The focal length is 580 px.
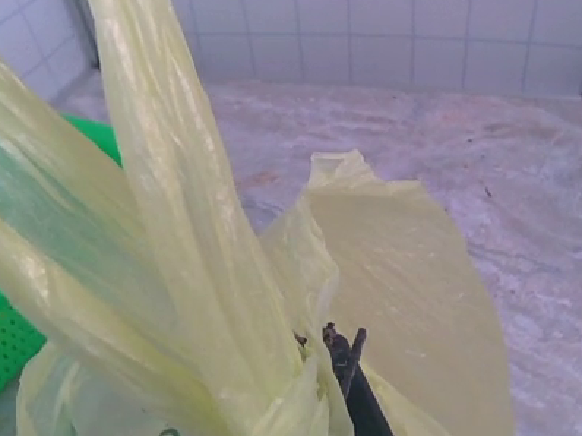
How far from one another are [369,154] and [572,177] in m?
0.186

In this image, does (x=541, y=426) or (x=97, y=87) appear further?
(x=97, y=87)

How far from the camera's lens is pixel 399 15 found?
0.663 meters

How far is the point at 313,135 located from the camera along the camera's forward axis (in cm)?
59.6

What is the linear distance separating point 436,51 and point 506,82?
9.3 centimetres

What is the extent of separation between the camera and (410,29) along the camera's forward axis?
26.40 inches

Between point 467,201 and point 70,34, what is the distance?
1.919ft

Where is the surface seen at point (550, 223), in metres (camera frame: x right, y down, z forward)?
(0.214, 0.004, 0.467)

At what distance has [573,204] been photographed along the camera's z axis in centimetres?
47.8

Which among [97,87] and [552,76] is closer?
[552,76]

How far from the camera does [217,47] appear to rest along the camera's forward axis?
77.3cm

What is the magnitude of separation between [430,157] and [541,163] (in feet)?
0.332

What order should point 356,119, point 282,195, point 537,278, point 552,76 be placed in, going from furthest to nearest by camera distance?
point 552,76
point 356,119
point 282,195
point 537,278

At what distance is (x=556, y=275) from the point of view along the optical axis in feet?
1.407

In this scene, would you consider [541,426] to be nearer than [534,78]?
Yes

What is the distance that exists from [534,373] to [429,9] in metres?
0.437

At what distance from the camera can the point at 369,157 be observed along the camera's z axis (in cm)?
56.0

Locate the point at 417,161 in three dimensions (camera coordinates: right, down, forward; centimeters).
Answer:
(12.1, -5.4, 54.4)

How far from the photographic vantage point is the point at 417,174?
531mm

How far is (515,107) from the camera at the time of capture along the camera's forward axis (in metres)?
0.588

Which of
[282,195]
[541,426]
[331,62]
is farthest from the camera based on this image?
[331,62]

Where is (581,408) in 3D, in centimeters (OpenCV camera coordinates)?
(17.9, 11.7, 35.5)

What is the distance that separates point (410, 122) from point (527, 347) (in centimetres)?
27.8
